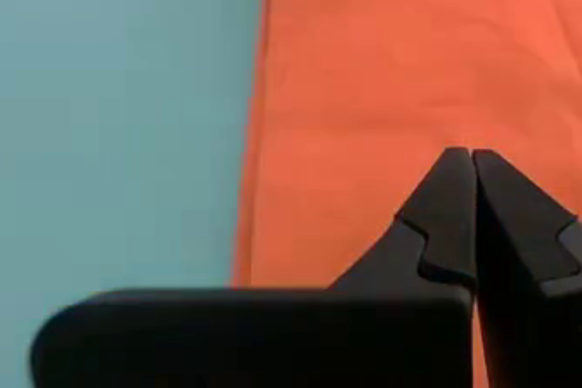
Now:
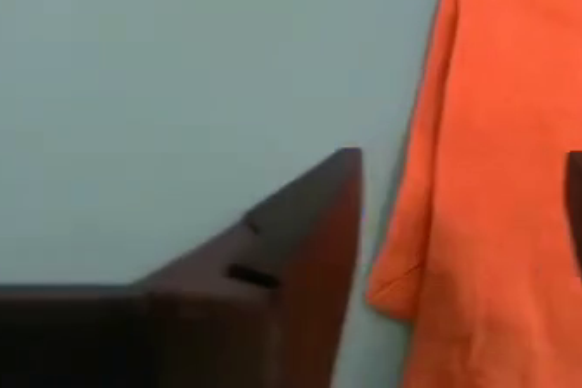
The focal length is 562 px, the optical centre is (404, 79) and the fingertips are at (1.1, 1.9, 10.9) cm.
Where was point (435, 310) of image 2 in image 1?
out of view
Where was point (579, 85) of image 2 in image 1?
[393, 182]
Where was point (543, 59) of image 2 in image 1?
[352, 170]
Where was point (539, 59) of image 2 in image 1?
[349, 171]
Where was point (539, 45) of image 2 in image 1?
[347, 157]
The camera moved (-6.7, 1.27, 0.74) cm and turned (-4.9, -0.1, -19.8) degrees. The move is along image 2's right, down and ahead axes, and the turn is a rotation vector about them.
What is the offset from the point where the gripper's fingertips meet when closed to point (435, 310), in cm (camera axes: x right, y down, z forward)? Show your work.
Match in image 1: out of view, so can't triangulate
Depth by eye ≈ 13.0 cm
Right of the camera = (x - centre x) * depth / focal length = (435 - 404) * 13.0 / 562 = 0.7 cm
Down from the camera = (y - centre y) * depth / focal length = (310 - 79) * 13.0 / 562 = 5.3 cm
From the fingertips = (right, down, depth) - fingertips = (0.7, 5.3, 13.0) - (1.1, 1.9, 10.9) = (-0.4, 3.4, 2.1) cm
Between the fingers? no
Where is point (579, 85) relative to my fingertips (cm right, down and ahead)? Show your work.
Match in image 1: (393, 182)
Lens distortion: small
With the camera's turn undone = (393, 182) rotated by (4.9, 0.1, 19.8) degrees = (368, 124)
Disparity in x = 368 - 579 = -211 px
Pixels from centre = 368 - 404 = -36 px
Depth = (focal length * move right - pixels from centre * move ahead) / disparity = (562 * (-6.7) - (-36) * 0.74) / (-211) = (-3765.4 - (-26.64)) / (-211) = -3738.76 / (-211) = 17.7 cm
Right of the camera = (x - centre x) * depth / focal length = (579 - 404) * 17.7 / 562 = 5.5 cm
Down from the camera = (y - centre y) * depth / focal length = (85 - 79) * 17.7 / 562 = 0.2 cm
From the fingertips = (right, down, depth) - fingertips = (5.5, 0.2, 17.7) - (1.1, 1.9, 10.9) = (4.4, -1.7, 6.8) cm
Between the fingers? no
